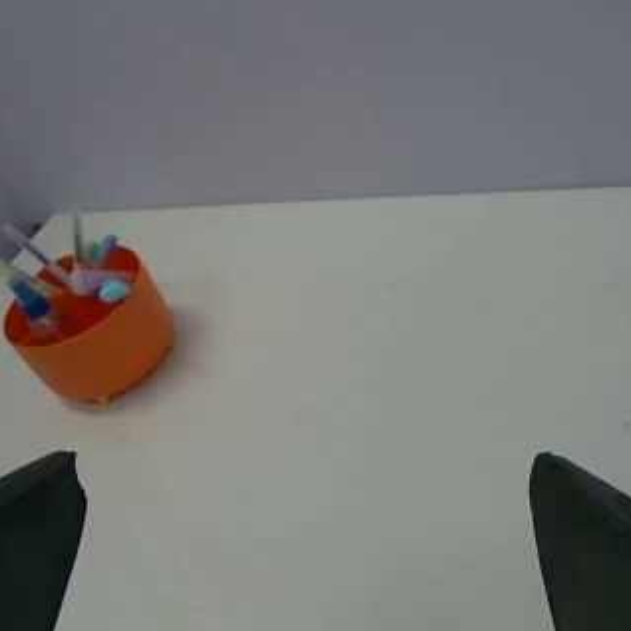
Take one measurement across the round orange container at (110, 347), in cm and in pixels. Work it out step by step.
Actual size ≈ 13.6 cm
Edges: (31, 367), (160, 297)
Apparent size = sqrt((160 - 31)^2 + (367 - 297)^2) = 147 px
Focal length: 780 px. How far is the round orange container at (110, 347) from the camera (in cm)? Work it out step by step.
Distance = focal length * actual size / apparent size = 780 * 13.6 / 147 = 72.2 cm
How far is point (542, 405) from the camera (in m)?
0.61
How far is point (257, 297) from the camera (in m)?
0.81
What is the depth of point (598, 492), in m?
0.12
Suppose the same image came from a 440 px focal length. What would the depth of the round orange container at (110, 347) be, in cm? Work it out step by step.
Distance = focal length * actual size / apparent size = 440 * 13.6 / 147 = 40.7 cm
